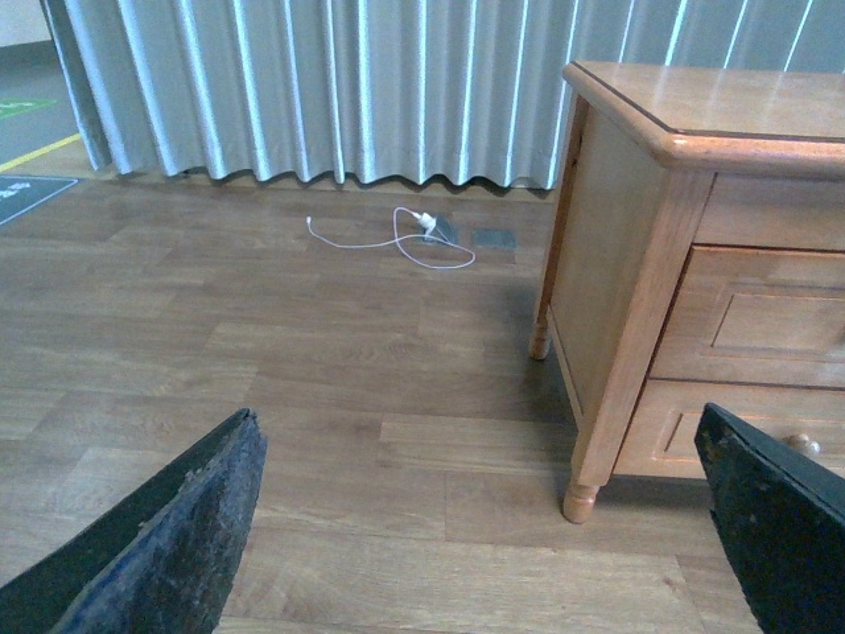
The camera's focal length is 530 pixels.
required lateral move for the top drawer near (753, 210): right
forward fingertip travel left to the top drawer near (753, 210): 13.3 inches
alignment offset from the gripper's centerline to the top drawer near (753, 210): 10.3 inches to the right, then 2.6 inches down
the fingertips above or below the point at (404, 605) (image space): above
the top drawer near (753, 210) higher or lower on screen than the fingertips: higher
